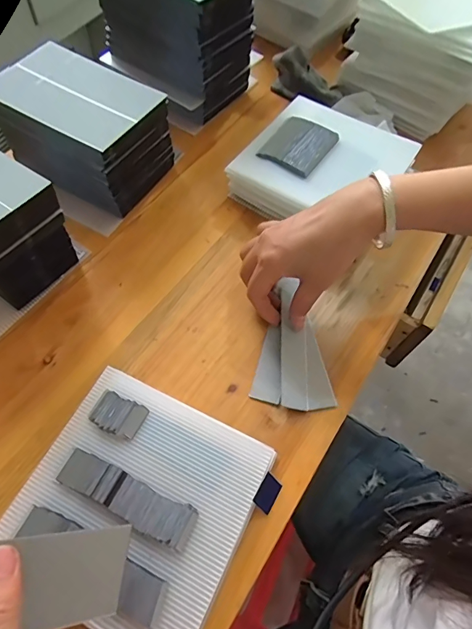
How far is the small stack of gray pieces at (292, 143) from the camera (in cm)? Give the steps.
Edges: (256, 155), (338, 135)
Actual span ~ 9.4 cm
Span in the image = sqrt((338 - 256)**2 + (155 - 135)**2) = 84 px
Focal length ~ 400 px
Depth = focal length * actual span / span in the image = 400 * 9.4 / 84 = 44.8 cm
